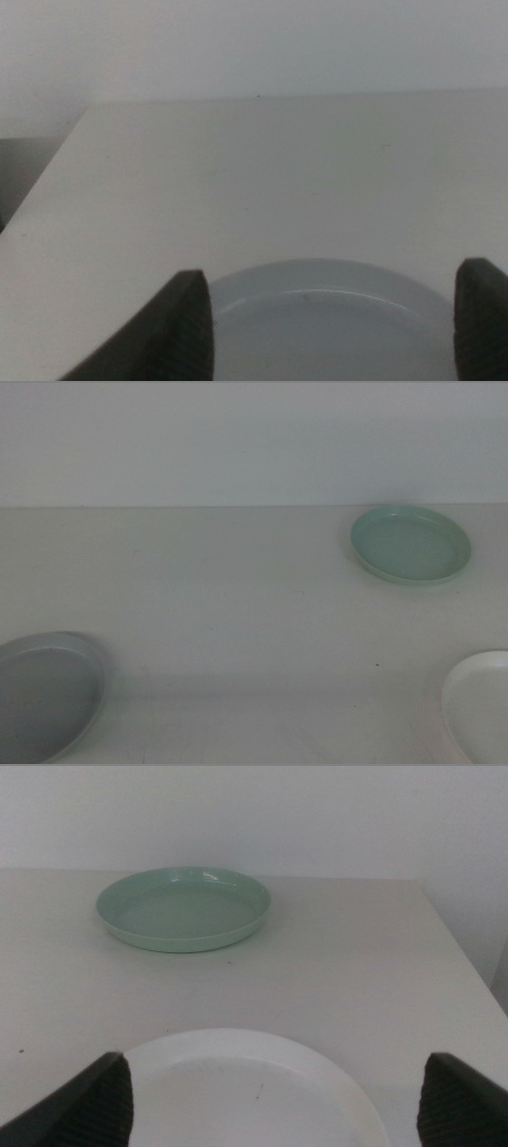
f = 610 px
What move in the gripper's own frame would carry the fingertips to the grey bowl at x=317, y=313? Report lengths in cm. 0.3 cm left, 14.3 cm down and 20.0 cm forward in the hand's frame.
